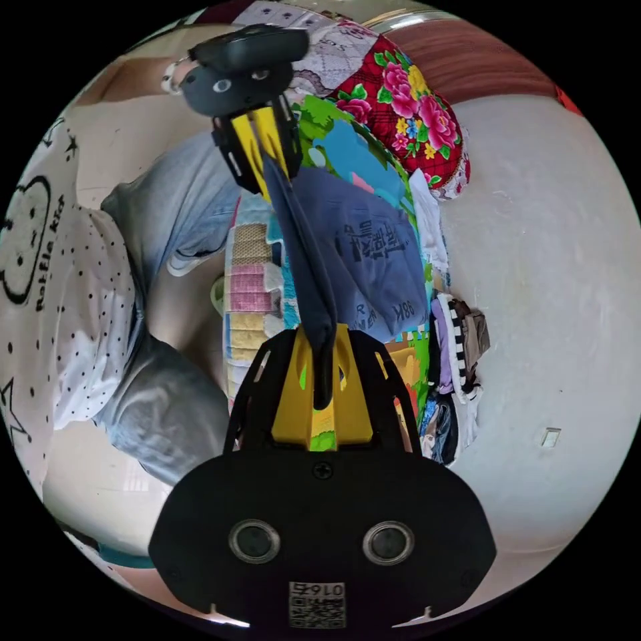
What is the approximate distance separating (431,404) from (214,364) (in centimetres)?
86.3

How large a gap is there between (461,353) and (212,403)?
782mm

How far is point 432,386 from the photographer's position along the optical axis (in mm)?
664

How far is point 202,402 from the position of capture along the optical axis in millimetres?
316

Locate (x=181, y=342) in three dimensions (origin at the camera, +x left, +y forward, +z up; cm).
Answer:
(52.8, 58.7, -6.0)

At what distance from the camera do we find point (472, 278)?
0.73 metres

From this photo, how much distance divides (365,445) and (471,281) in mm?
1020

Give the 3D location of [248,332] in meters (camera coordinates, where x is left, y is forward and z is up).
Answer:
(0.107, 0.255, -0.009)

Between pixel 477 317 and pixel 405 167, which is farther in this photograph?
pixel 477 317

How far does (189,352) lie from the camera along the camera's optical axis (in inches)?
23.85

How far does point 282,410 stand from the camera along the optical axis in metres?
0.07

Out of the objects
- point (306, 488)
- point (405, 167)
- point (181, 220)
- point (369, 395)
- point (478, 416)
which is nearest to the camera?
point (306, 488)

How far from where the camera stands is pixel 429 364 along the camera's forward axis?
2.100 feet

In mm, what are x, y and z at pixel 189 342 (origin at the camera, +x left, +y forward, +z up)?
(505, 604, -61)

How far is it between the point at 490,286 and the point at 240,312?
1.01m

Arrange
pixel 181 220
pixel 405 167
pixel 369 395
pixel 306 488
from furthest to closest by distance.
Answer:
1. pixel 405 167
2. pixel 181 220
3. pixel 369 395
4. pixel 306 488

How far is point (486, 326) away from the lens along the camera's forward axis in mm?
689

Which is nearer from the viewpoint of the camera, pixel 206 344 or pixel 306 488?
pixel 306 488

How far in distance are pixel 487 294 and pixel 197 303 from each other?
1.25 meters

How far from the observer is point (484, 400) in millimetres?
677

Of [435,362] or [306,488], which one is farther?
[435,362]

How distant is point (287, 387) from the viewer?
0.08 m

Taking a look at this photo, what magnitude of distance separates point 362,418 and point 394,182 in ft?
2.32
